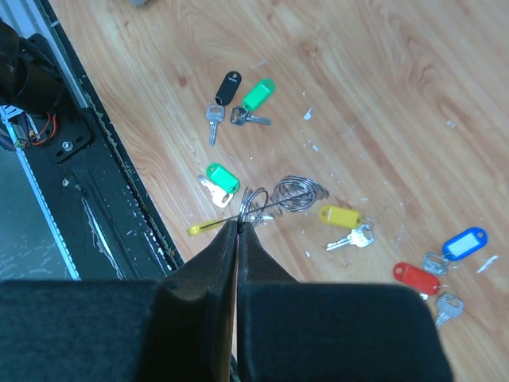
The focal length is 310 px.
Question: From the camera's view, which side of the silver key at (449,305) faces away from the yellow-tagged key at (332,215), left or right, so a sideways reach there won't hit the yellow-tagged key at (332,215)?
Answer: right

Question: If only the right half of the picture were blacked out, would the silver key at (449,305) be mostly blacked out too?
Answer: yes

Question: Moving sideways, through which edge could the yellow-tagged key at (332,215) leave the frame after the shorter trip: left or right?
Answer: right

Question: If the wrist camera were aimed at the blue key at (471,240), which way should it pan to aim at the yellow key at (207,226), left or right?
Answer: left

